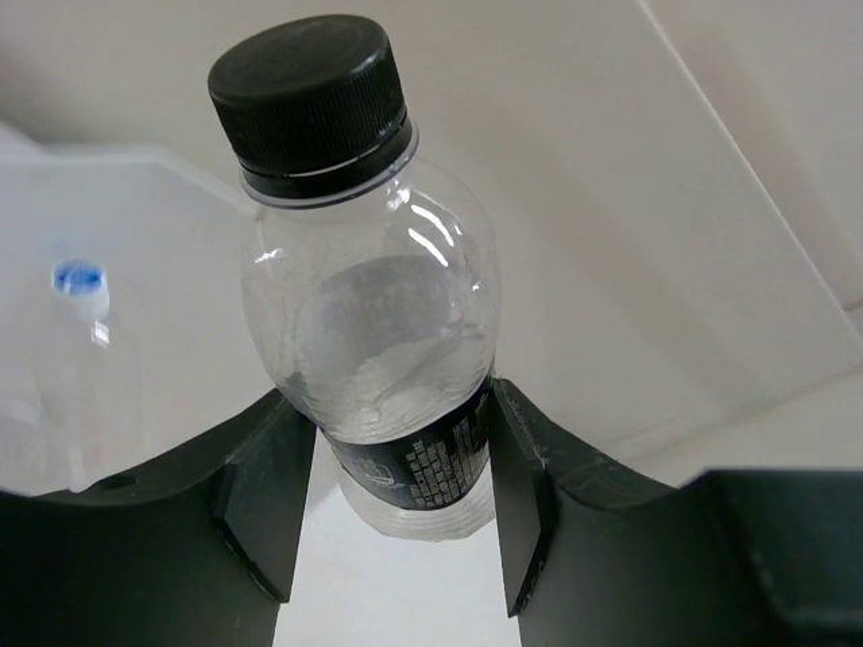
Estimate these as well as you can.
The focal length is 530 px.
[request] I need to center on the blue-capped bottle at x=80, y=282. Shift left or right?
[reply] left
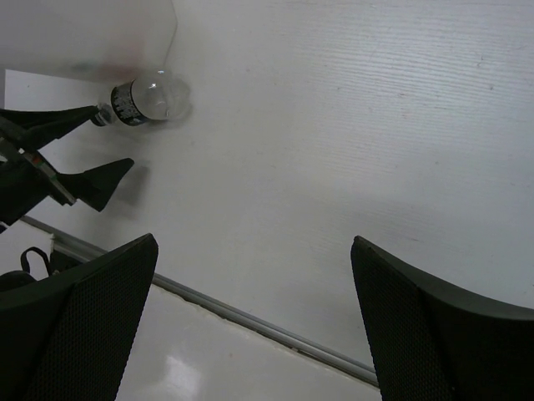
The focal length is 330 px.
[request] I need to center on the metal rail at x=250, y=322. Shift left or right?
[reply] left
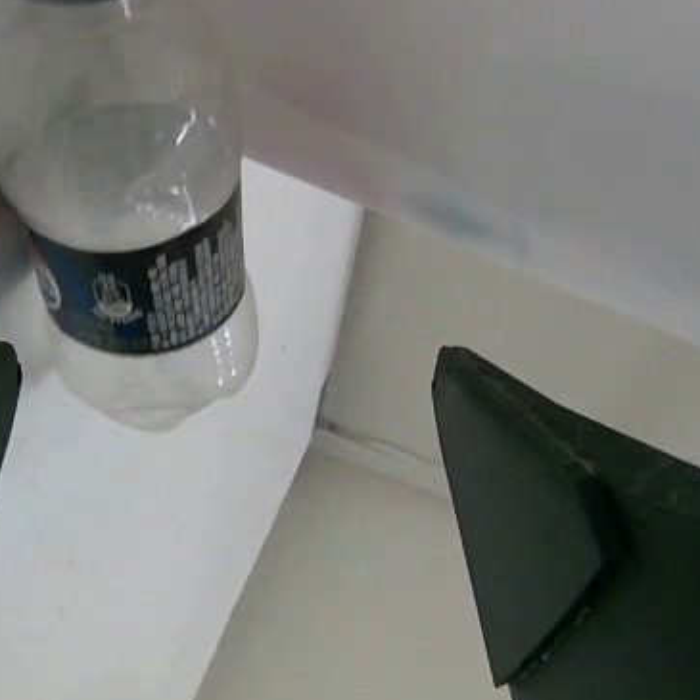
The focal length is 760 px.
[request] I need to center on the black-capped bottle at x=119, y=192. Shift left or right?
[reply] left
